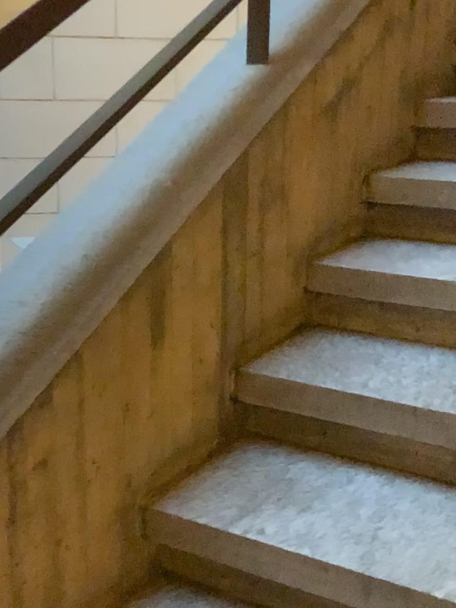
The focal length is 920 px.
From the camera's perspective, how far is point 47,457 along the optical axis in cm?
132

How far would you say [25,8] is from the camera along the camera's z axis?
1268mm

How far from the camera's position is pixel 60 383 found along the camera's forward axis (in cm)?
133

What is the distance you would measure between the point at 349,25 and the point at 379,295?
2.04 ft

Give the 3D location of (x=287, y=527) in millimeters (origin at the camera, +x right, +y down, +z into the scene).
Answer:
(97, 363, 1495)

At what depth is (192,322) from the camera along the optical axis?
1.64 metres

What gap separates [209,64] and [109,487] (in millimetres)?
952

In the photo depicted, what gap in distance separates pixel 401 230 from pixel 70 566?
1.19 metres

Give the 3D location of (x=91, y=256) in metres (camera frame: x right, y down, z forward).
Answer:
(-0.22, -0.08, 1.51)

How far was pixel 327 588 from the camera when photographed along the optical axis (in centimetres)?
142

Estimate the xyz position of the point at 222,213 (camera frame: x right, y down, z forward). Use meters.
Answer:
(-0.01, -0.17, 1.70)

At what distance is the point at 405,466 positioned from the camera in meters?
1.69

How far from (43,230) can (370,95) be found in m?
1.00

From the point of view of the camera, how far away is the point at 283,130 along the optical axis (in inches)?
72.8

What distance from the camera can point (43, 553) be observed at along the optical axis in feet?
4.40

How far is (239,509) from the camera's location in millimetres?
1544
